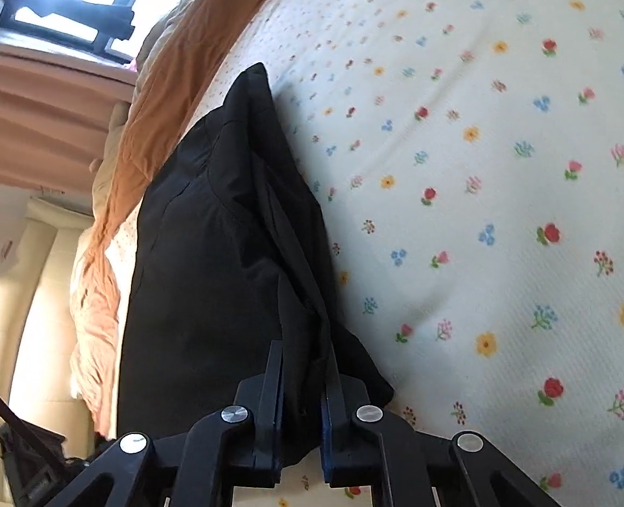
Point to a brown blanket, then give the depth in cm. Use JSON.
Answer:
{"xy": [166, 80], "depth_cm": 73.2}

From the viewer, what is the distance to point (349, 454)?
0.222ft

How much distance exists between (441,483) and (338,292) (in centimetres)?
10.7

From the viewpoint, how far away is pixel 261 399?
0.086m

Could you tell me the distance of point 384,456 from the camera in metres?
0.062

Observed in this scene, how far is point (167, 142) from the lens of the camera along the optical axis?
2.544ft

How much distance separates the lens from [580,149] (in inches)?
3.34

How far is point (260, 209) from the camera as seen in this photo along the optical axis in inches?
7.16

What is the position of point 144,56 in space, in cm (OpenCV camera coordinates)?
(-60.4, -72.0, 96.5)

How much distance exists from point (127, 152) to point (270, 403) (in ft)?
3.088

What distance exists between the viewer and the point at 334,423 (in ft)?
0.245

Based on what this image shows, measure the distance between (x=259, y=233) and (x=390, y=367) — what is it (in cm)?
9.3

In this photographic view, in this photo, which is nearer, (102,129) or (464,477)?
(464,477)

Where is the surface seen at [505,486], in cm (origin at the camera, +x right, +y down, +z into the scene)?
(4.1, 4.9, 5.0)

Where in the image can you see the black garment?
[209,279]

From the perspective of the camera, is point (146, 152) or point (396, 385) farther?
point (146, 152)

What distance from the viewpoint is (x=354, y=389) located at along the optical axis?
3.56 inches

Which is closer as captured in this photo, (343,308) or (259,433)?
(259,433)

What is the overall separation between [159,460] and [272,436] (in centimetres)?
2.8
